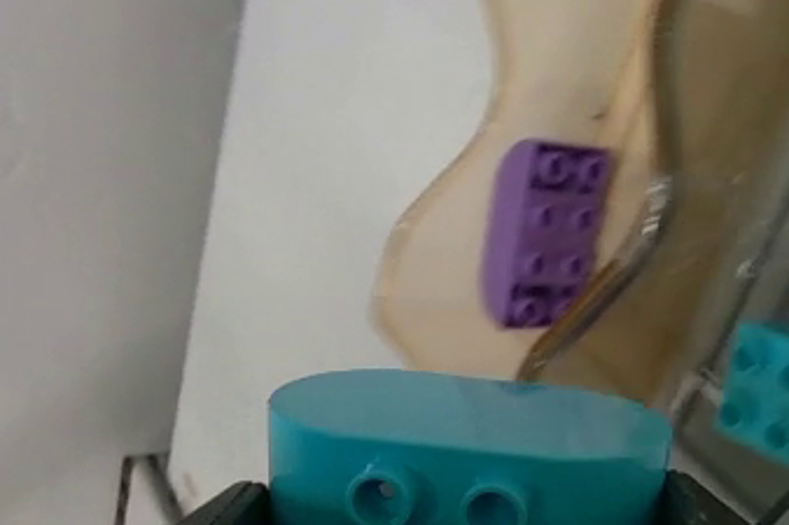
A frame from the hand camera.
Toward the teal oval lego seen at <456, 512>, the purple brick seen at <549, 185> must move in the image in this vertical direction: down.
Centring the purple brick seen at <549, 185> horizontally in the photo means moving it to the left.
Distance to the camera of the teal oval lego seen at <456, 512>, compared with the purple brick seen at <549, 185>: closer.
